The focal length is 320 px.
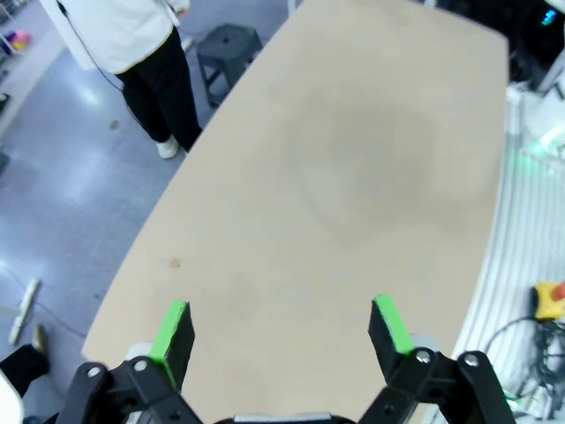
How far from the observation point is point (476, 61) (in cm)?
64.2

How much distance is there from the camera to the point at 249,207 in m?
0.566

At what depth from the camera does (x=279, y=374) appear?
1.514ft

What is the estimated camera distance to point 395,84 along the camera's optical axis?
0.632 meters

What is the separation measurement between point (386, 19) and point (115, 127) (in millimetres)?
1799

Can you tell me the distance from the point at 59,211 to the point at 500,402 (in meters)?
2.204

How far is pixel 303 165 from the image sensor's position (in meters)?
0.583

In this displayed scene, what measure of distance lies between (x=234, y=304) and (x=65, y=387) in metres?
1.603

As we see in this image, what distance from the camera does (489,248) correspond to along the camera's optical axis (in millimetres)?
621

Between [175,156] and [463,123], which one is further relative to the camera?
[175,156]

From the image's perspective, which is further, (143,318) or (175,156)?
(175,156)

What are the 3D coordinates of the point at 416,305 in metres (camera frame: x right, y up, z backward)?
(0.218, -0.141, -0.474)

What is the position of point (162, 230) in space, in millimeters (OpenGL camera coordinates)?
(-222, -25, -570)

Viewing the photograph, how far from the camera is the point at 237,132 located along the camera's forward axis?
0.629 meters

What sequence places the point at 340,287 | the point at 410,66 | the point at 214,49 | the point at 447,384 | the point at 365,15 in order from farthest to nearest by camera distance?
the point at 214,49, the point at 365,15, the point at 410,66, the point at 340,287, the point at 447,384

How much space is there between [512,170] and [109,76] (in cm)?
257.2

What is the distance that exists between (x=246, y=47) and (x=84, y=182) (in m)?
1.281

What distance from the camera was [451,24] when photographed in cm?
69.9

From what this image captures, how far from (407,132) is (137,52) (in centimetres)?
96.5

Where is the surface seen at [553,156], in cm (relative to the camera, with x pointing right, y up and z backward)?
(76.3, 17.1, -65.3)

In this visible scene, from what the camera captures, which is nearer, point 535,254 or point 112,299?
point 112,299

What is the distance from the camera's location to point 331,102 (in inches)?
24.82

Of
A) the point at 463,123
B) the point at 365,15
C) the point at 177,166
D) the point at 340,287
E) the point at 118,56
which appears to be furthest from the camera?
the point at 177,166
